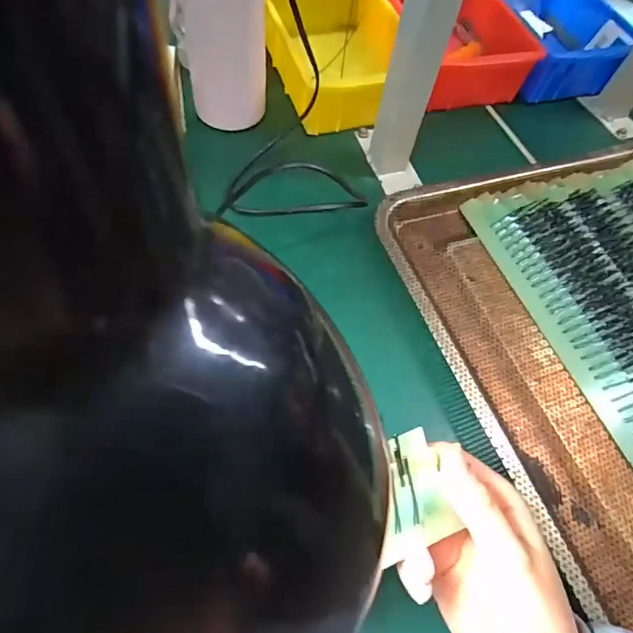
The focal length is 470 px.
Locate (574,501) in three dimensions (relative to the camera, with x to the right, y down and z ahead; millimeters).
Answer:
(172, 122, 316)

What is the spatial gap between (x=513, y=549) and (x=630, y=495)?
0.569ft

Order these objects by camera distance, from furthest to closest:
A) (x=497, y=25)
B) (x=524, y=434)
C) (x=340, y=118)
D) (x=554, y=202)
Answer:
(x=497, y=25)
(x=340, y=118)
(x=554, y=202)
(x=524, y=434)

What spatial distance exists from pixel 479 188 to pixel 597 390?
20.1 cm

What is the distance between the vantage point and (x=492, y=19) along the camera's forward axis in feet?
1.684

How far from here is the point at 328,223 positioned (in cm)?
41.7

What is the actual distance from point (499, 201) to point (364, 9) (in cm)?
29.0

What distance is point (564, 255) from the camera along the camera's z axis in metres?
0.387

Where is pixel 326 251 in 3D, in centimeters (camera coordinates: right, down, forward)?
(0.9, -5.6, 40.1)

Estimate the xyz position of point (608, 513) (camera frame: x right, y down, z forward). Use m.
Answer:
(0.192, 0.129, 0.313)

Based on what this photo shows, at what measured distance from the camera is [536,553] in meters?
0.212

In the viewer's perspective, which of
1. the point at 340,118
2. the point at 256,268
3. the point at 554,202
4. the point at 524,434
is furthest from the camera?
the point at 340,118

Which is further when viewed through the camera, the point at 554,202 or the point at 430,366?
the point at 554,202

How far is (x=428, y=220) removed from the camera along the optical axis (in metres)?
0.420

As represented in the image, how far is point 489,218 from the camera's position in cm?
41.7

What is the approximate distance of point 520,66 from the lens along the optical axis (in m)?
0.484

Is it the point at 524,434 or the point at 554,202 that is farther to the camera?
the point at 554,202

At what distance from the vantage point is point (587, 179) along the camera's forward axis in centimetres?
44.7

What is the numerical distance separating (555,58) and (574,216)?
0.659ft

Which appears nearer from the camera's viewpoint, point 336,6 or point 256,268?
point 256,268

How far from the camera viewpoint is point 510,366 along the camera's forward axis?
1.181 feet

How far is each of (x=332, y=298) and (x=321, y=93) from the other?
209 millimetres

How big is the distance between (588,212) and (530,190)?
0.172 ft
